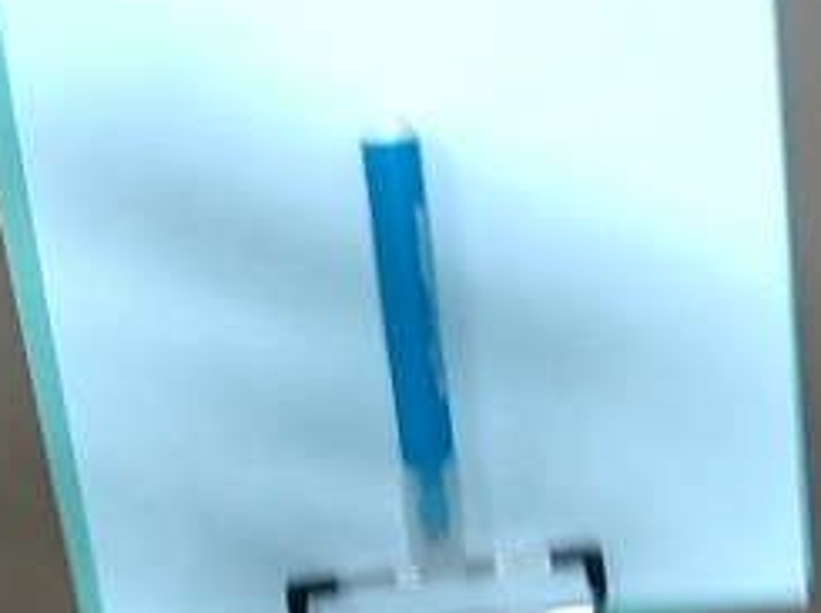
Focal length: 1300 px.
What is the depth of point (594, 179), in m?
0.364
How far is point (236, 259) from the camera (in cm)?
37.2
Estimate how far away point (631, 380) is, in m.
0.377
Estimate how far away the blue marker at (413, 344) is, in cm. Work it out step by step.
Actual size ≈ 12.8 cm
Edge pixels: (389, 130), (439, 559)
Size in the image = √((439 - 389)² + (559 - 130)²) = 432 px
Distance = focal length · actual size / size in the image = 1300 · 12.8 / 432 = 38.5 cm
